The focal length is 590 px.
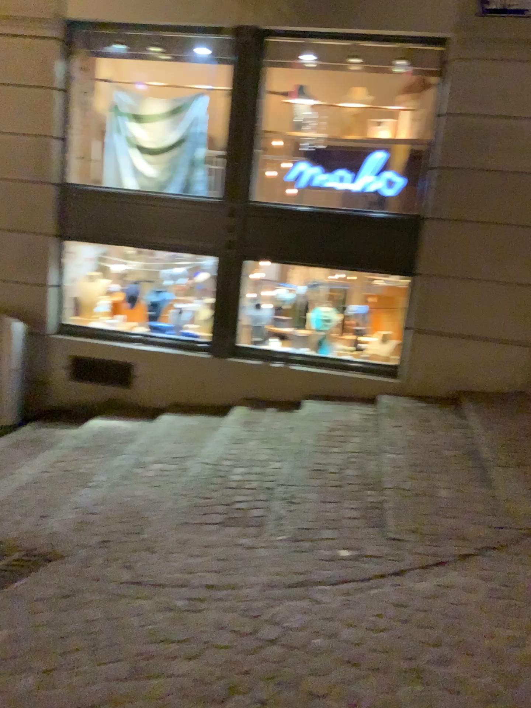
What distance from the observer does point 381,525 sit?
3020mm

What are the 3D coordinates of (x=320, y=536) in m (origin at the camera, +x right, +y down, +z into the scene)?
(0.28, 0.95, 2.95)

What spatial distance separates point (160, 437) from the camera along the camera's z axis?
15.3 feet

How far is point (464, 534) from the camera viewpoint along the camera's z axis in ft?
9.52

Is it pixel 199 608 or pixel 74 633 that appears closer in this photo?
pixel 74 633

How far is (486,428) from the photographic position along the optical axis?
4.25 meters

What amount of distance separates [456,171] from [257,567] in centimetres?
367

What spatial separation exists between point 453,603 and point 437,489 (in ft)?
3.52

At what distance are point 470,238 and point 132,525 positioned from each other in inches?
138

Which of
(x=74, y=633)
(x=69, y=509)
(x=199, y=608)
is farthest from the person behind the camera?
(x=69, y=509)

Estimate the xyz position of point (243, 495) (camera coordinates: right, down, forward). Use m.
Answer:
(-0.13, 0.88, 3.49)

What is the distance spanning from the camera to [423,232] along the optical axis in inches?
196

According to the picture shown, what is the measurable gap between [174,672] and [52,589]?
2.83 ft

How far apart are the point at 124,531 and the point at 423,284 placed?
125 inches

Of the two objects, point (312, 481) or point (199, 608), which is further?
point (312, 481)

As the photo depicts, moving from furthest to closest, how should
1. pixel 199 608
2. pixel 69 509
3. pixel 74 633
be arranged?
pixel 69 509
pixel 199 608
pixel 74 633

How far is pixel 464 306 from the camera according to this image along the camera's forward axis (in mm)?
4945

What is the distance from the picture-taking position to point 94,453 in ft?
14.3

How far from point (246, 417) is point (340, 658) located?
299cm

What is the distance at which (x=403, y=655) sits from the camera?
2.04 m

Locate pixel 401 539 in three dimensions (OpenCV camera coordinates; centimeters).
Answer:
(67, 94, 287)

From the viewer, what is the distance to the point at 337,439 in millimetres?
4297
